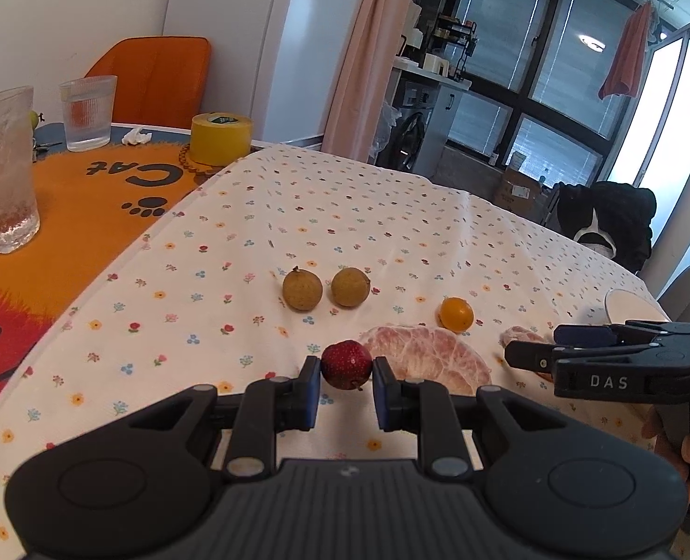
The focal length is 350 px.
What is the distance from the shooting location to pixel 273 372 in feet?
0.566

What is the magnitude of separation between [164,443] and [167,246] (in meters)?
0.201

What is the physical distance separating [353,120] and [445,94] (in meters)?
1.231

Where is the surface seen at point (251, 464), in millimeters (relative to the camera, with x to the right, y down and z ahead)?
(-19, 37, 61)

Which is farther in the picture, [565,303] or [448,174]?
[448,174]

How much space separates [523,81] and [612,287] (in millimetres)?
2498

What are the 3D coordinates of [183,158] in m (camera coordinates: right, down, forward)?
(-0.194, -0.146, 0.370)

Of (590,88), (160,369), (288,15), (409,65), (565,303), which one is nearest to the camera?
(160,369)

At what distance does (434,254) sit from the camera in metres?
0.319

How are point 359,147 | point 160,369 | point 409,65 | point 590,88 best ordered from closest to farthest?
point 160,369
point 359,147
point 409,65
point 590,88

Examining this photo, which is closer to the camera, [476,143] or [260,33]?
[260,33]

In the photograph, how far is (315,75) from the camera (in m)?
0.901

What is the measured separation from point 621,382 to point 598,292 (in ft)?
1.024

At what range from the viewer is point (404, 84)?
4.665 ft

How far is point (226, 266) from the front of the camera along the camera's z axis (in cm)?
23.0

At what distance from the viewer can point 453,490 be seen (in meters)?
0.052

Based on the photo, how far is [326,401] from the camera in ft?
0.567

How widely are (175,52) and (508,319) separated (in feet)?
3.379

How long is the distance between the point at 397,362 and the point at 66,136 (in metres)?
0.498

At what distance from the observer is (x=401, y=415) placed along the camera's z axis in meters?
0.101

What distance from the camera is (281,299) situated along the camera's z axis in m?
0.213

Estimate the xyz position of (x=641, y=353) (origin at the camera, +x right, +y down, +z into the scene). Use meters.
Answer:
(0.158, 0.039, 0.133)

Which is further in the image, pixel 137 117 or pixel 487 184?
pixel 487 184
